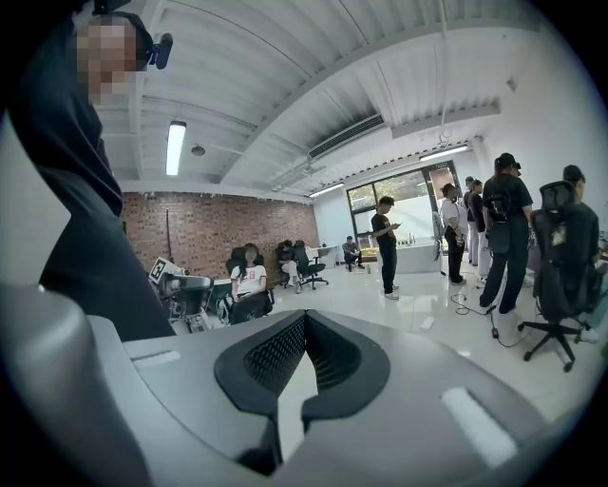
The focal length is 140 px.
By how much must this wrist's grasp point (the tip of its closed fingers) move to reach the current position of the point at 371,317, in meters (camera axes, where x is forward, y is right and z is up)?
(1.478, 0.835, -0.989)

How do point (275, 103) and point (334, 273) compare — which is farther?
point (334, 273)

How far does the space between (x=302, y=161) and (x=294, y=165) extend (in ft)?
0.762

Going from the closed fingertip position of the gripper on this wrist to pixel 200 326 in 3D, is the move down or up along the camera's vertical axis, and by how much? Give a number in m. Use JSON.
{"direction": "down", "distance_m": 1.216}

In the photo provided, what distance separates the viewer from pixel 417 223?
3518mm

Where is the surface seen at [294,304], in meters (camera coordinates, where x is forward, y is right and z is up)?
(2.414, -0.228, -1.249)

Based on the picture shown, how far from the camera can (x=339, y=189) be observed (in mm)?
4782

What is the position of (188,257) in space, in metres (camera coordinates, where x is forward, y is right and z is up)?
(2.295, -2.285, -0.427)

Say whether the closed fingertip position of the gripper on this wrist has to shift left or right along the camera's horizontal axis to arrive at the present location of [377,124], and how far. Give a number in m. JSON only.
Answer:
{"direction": "right", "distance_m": 1.049}

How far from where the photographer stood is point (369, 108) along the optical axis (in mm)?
1691

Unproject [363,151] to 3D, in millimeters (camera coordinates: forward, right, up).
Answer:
(2409, 1080, 1594)

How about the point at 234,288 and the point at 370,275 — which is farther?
the point at 370,275

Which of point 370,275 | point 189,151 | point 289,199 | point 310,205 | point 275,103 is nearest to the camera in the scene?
point 275,103

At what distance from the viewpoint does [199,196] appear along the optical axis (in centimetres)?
257.6

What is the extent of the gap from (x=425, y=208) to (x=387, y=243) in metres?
2.716

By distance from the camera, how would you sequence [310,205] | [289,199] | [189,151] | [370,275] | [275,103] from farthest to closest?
[310,205] > [289,199] > [370,275] > [189,151] > [275,103]

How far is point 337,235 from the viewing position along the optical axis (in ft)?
16.188

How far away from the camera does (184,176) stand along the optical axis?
2322 millimetres

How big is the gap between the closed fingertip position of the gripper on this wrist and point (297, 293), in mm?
3107

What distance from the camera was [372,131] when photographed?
5.981 feet

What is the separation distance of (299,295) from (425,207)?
4.074m

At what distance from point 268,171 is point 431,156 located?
381.5 cm

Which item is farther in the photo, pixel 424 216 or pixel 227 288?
pixel 424 216

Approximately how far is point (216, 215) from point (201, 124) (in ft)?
6.104

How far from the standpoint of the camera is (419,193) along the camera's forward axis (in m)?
3.414

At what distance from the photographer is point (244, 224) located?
3.333m

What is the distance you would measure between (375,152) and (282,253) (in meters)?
3.540
